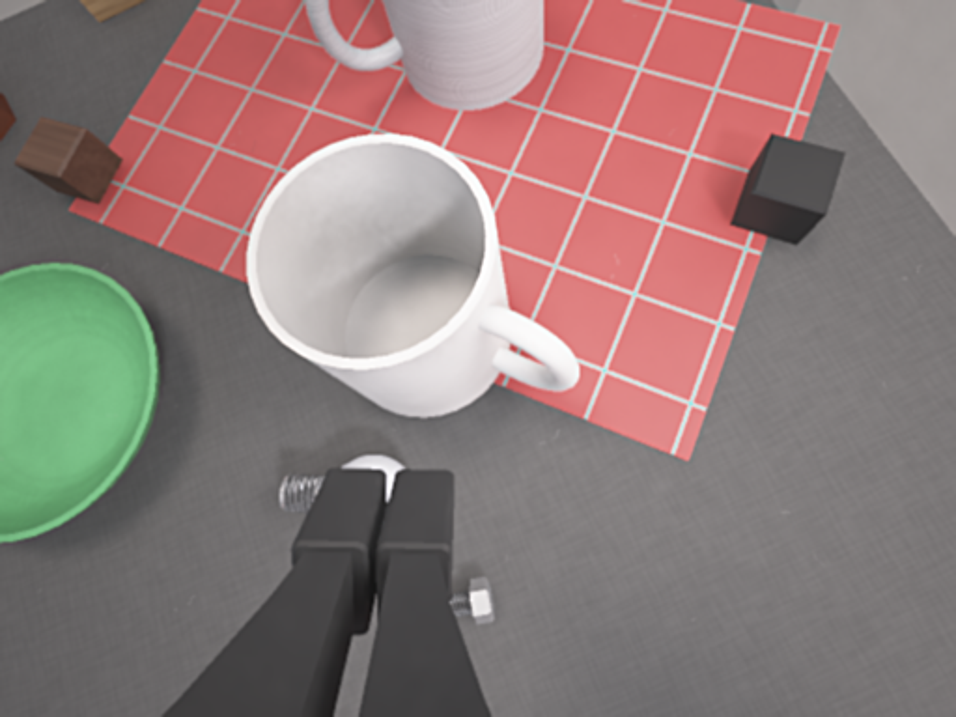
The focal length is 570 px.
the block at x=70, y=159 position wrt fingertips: Left: 19.4 centimetres / up: 5.9 centimetres / forward: 24.1 centimetres
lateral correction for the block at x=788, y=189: Right: 15.3 centimetres
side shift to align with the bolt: Right: 1.5 centimetres
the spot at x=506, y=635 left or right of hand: Right
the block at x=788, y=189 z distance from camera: 24.7 centimetres
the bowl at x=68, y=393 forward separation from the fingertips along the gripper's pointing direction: 19.9 centimetres
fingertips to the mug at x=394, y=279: 20.9 centimetres
